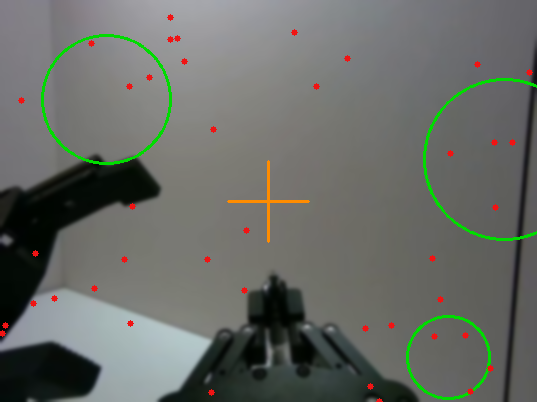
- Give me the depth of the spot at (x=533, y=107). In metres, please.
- ~0.361 metres
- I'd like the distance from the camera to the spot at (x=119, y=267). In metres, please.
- ~0.748 metres
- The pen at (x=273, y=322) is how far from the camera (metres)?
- ~0.157 metres
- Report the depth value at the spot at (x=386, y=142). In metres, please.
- ~0.443 metres
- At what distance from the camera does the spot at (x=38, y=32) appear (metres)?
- ~0.680 metres
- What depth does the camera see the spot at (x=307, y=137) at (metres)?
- ~0.498 metres
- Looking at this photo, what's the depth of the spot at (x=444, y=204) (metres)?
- ~0.413 metres
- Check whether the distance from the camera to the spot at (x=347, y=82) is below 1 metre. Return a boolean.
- true
